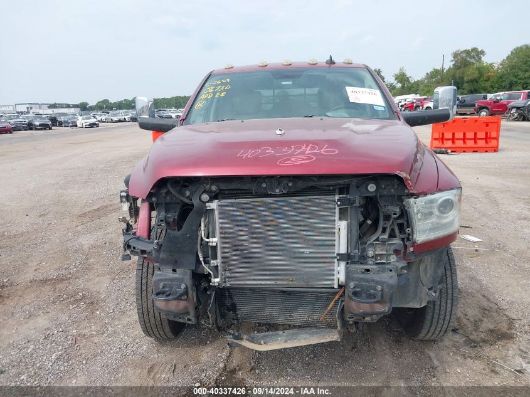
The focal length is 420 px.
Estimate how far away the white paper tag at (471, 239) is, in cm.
514.5
